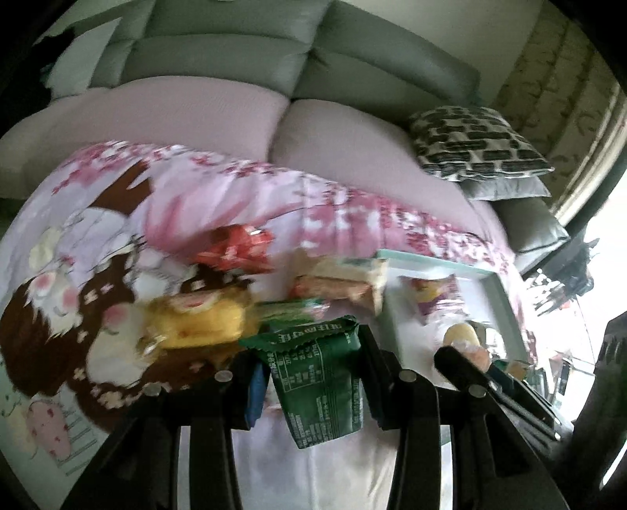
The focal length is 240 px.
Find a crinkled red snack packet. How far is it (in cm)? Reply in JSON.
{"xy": [238, 246], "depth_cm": 20.1}
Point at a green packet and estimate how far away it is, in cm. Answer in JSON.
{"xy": [312, 360], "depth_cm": 9.4}
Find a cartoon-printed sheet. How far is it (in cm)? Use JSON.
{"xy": [107, 236], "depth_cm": 19.3}
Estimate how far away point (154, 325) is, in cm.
14.9
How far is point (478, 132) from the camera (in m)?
0.462
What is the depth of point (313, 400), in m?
0.097
